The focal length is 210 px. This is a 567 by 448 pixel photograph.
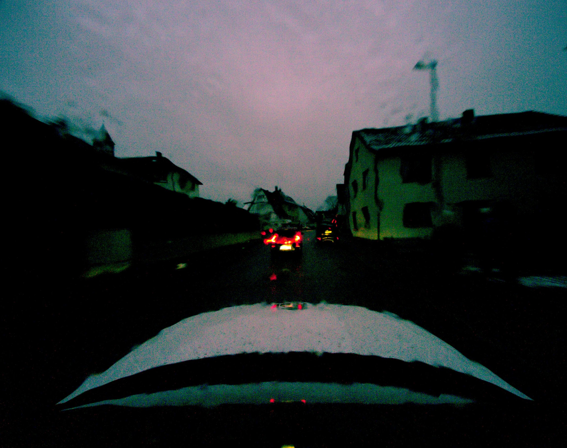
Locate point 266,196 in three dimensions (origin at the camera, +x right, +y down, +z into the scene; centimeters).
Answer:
(-522, -642, 5227)

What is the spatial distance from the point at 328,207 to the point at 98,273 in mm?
38110

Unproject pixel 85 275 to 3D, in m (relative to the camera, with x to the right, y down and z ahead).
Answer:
(-5.70, 1.47, 5.99)

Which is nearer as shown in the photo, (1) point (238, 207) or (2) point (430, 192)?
(2) point (430, 192)

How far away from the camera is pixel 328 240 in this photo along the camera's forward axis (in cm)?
1695

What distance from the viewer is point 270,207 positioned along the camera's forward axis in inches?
2028

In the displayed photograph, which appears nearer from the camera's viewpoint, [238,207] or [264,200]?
[238,207]

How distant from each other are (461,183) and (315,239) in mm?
9760

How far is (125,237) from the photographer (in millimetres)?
7227

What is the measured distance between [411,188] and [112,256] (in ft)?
48.0

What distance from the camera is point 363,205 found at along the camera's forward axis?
1592 centimetres

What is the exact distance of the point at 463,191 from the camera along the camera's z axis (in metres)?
12.2

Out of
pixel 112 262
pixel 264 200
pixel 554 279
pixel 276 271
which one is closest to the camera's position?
pixel 554 279

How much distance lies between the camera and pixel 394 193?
1288 centimetres

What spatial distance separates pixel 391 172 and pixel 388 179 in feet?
1.44

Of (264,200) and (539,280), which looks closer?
(539,280)

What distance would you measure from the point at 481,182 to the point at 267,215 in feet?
141

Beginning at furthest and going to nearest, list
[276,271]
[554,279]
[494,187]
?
[494,187]
[276,271]
[554,279]

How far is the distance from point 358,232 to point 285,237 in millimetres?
9976

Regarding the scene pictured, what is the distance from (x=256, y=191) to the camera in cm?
5224

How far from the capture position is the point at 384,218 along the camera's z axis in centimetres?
1299

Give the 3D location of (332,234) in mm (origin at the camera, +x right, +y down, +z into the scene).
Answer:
(3576, 898, 16700)

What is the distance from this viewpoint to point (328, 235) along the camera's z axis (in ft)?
54.9
